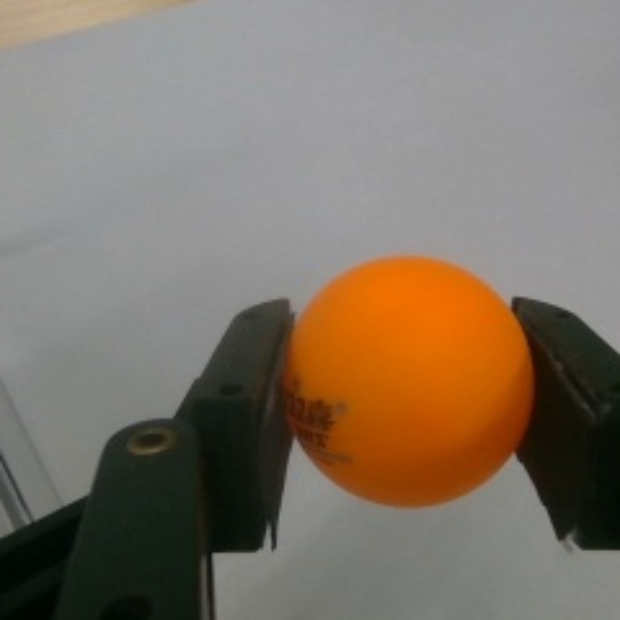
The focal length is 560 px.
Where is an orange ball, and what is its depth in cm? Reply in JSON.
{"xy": [409, 368], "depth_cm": 6.2}
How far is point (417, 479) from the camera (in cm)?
6.8
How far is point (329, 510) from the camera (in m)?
0.19
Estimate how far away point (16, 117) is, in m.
0.24
